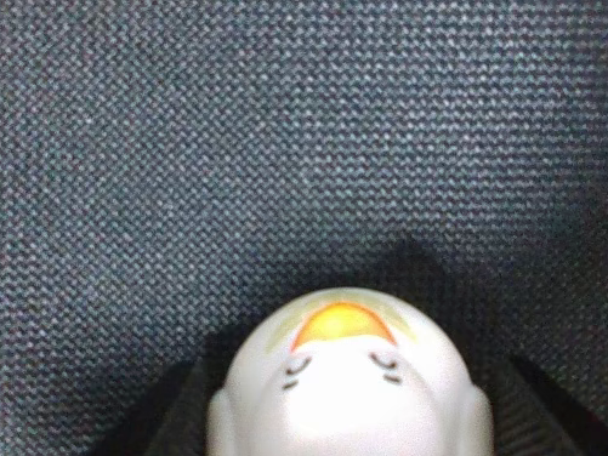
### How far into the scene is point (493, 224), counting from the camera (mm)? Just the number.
123

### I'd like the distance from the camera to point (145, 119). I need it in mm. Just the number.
123

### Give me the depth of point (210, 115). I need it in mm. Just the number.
122

